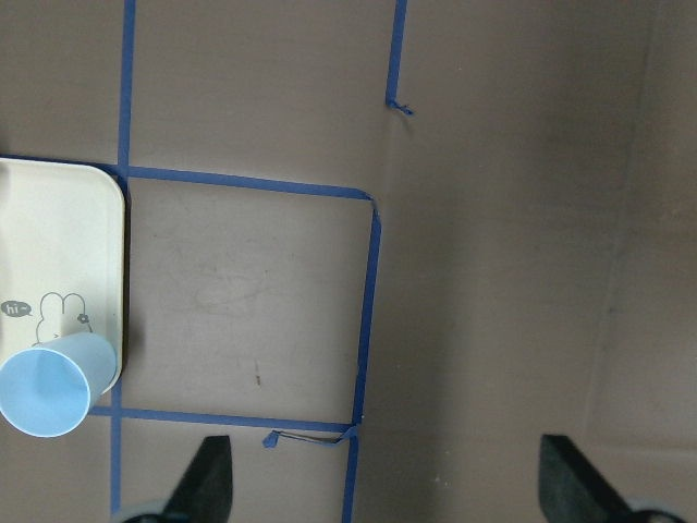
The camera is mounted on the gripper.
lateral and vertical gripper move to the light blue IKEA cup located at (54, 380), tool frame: Left by 0.275 m / down by 0.076 m
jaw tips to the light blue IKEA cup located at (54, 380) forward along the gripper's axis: 0.279 m
